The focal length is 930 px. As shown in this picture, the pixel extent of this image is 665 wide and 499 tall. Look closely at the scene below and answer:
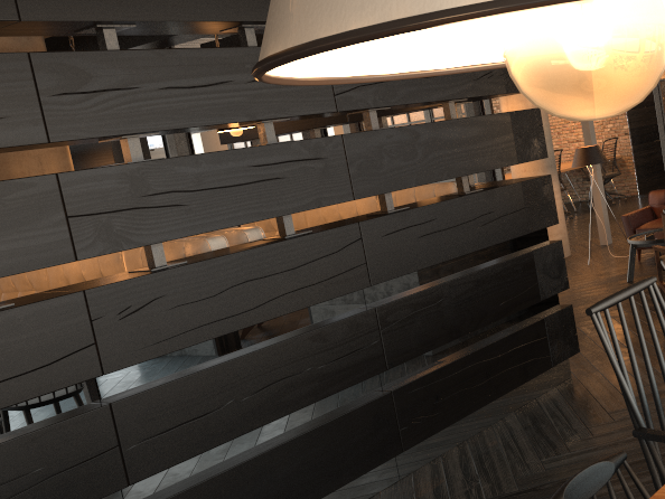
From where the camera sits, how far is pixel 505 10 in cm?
36

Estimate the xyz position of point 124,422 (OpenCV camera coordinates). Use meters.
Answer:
(-0.65, 0.58, 3.50)

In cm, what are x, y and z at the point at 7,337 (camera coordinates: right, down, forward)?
(-93, 26, 327)

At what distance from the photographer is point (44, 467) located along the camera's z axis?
10.9ft

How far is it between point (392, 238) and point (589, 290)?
395 cm

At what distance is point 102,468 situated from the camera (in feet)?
11.3

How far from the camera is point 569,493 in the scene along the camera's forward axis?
1.98m

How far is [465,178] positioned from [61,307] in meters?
2.20

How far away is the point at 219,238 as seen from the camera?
416 cm

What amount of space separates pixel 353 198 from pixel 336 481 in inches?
47.1

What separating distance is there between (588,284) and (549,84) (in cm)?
788

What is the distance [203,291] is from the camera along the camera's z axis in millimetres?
3719

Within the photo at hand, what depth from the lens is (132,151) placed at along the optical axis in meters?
3.71

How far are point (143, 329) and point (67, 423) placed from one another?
1.25 ft

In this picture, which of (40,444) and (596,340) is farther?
(596,340)

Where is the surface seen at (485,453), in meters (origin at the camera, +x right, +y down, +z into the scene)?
(0.71, 0.97, 4.44)

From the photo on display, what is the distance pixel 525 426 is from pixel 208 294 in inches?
71.7

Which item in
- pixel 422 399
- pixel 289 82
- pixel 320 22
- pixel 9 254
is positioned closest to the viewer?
pixel 320 22

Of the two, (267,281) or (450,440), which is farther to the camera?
(450,440)

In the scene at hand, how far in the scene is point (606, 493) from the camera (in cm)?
361

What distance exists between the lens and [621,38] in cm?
48

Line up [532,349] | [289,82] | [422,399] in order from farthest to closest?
[532,349]
[422,399]
[289,82]

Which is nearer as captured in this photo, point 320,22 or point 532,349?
point 320,22
